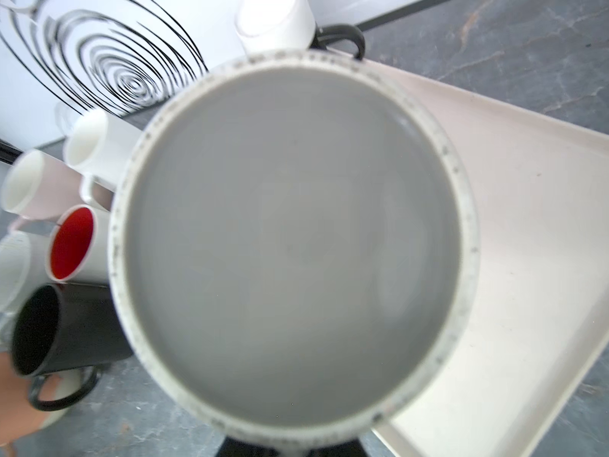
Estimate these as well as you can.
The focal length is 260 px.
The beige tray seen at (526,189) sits 217 mm from the camera.
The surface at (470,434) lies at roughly 189 mm from the camera.
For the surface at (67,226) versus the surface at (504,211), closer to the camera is the surface at (504,211).
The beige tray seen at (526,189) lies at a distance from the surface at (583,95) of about 90 mm.
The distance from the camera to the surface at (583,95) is 224 mm.
